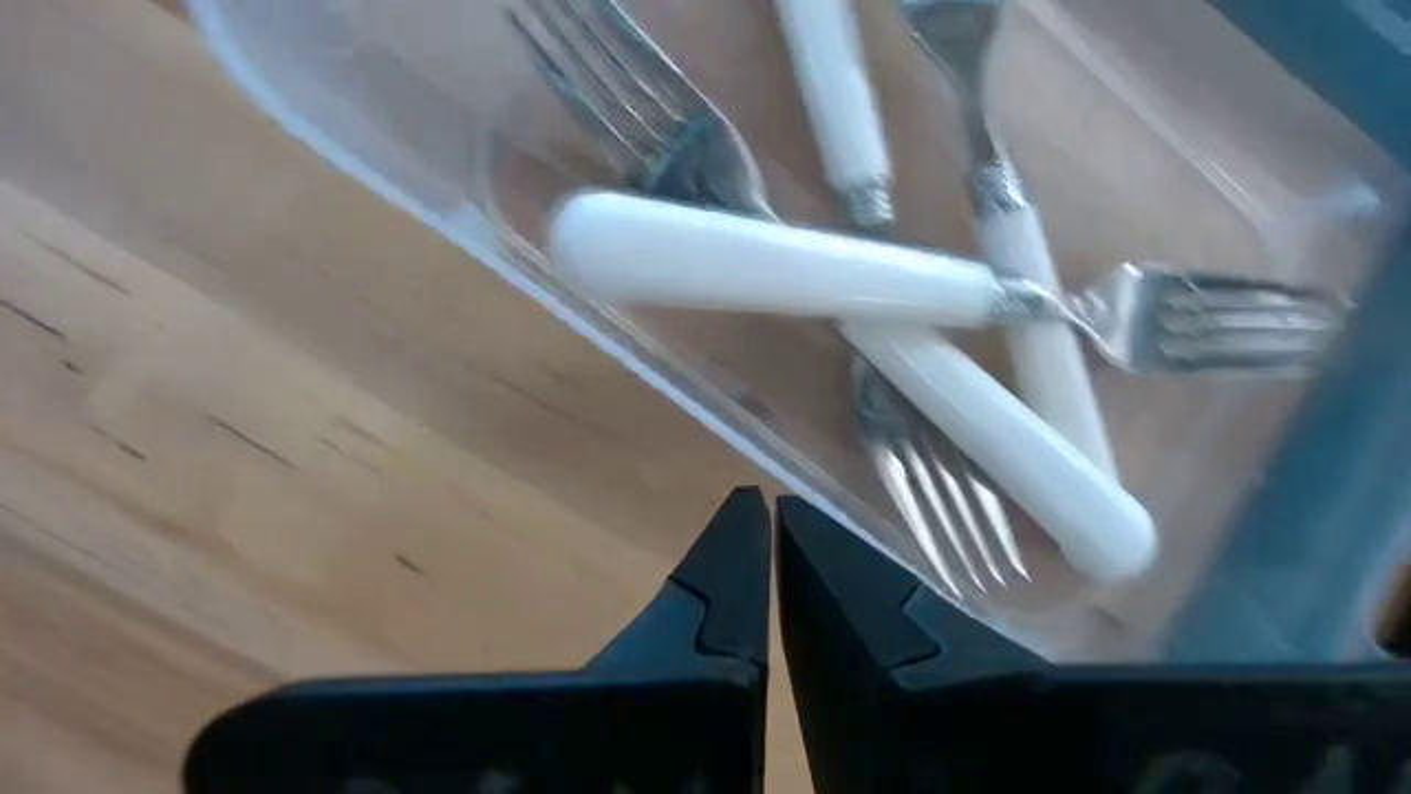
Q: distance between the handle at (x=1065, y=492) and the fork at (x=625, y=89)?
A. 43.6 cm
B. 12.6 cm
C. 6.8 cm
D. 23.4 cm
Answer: B
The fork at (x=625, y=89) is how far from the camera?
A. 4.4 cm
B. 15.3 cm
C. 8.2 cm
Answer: B
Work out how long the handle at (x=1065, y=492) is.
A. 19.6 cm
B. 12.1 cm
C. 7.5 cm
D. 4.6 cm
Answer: C
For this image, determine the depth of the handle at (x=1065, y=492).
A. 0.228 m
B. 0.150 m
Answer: B
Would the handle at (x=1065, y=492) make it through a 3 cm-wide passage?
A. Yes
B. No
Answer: A
